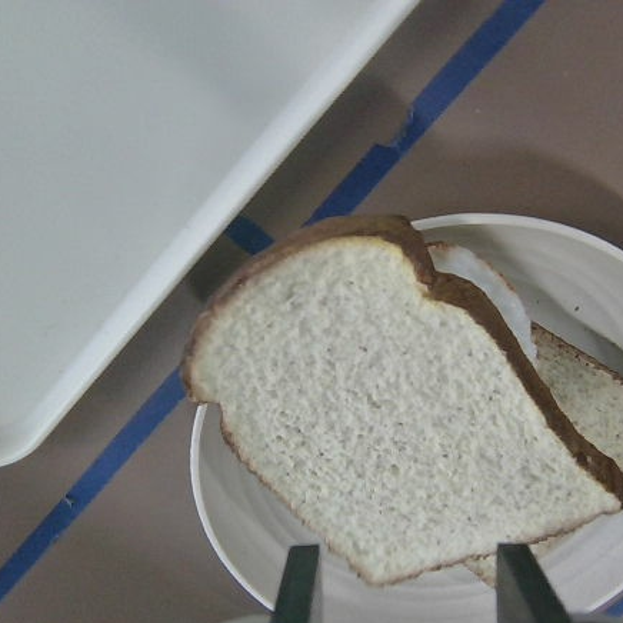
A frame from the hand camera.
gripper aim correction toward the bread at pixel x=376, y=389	Left: 0.006 meters, then up: 0.038 meters.
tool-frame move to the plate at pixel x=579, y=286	Right: 0.068 meters, then up: 0.069 meters, then forward: 0.089 meters.
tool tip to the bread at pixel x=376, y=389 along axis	0.049 meters.
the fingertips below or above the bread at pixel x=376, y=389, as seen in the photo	Below.
